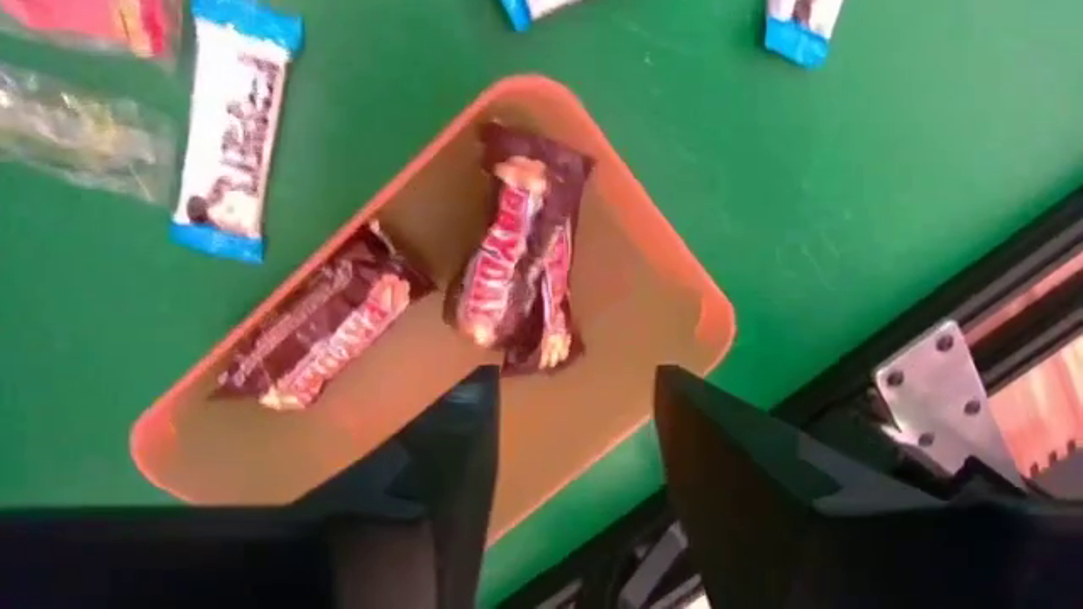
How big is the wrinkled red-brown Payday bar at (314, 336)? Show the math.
True size: about 7.8 cm
Opposite edges: (252, 396), (400, 256)
Size in the image = sqrt((400 - 252)^2 + (396 - 256)^2) = 204 px
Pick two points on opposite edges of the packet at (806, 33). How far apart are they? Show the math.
True size: about 2.8 cm
Opposite edges: (765, 33), (831, 33)
Size in the image = 831 - 765 = 66 px
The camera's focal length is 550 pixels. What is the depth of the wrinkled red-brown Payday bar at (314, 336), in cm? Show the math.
Depth = focal length * true size / size in the image = 550 * 7.8 / 204 = 21.0 cm
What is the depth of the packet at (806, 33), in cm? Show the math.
Depth = focal length * true size / size in the image = 550 * 2.8 / 66 = 23.3 cm
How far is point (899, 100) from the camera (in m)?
0.249
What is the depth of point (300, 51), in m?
0.202
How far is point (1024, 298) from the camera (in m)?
0.290
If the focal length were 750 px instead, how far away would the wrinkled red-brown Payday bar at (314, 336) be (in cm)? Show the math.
Depth = focal length * true size / size in the image = 750 * 7.8 / 204 = 28.7 cm
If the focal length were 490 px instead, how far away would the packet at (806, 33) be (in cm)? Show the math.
Depth = focal length * true size / size in the image = 490 * 2.8 / 66 = 20.8 cm
